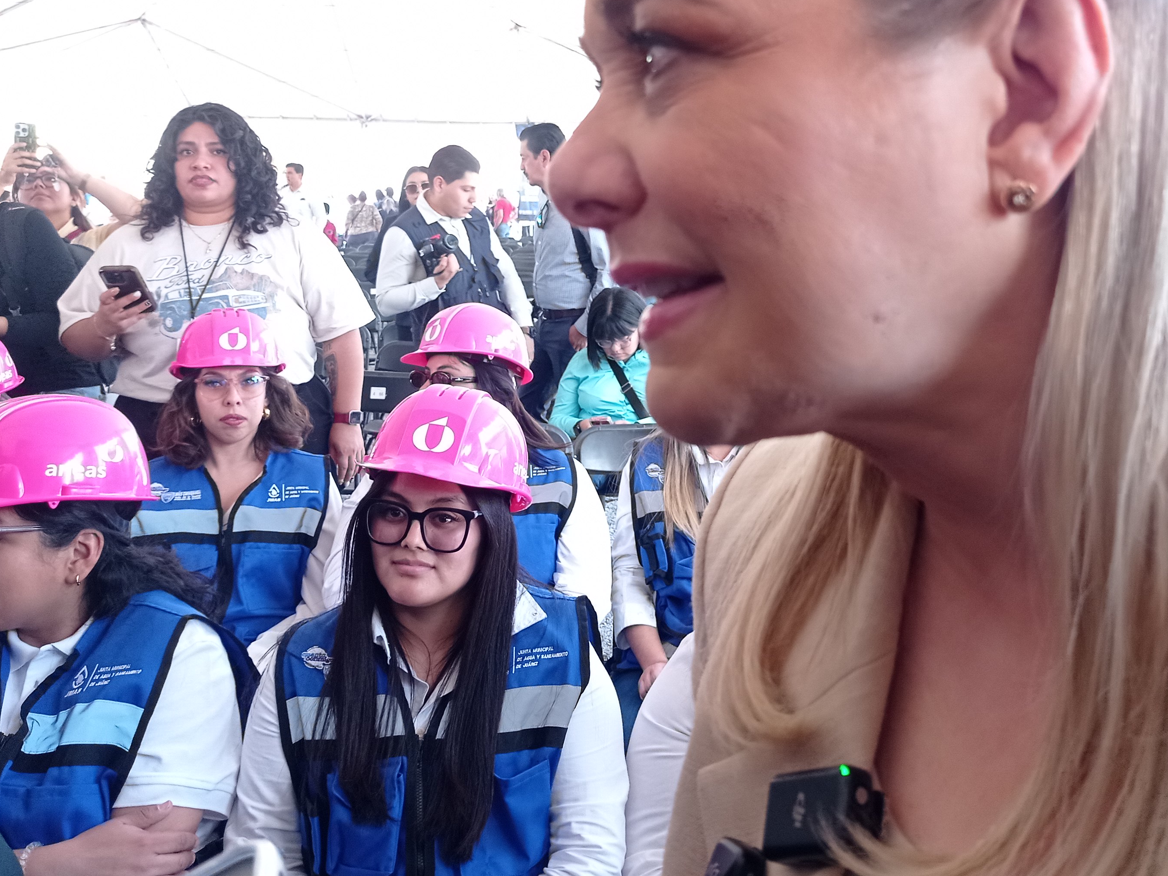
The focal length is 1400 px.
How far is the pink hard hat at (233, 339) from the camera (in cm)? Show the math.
Edge pixels: (170, 369), (283, 362)
Actual size ≈ 22.2 cm
Apparent size = sqrt((283 - 170)^2 + (369 - 362)^2) = 113 px
Depth = focal length * actual size / apparent size = 1400 * 22.2 / 113 = 275.0 cm
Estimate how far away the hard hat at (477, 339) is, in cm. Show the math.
Edge pixels: (402, 356), (532, 377)
Actual size ≈ 26.0 cm
Apparent size = sqrt((532 - 402)^2 + (377 - 356)^2) = 132 px
Depth = focal length * actual size / apparent size = 1400 * 26.0 / 132 = 275.8 cm
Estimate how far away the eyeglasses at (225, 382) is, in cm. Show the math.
Edge pixels: (196, 383), (266, 383)
Actual size ≈ 13.6 cm
Apparent size = 266 - 196 = 70 px
Depth = focal length * actual size / apparent size = 1400 * 13.6 / 70 = 272.0 cm
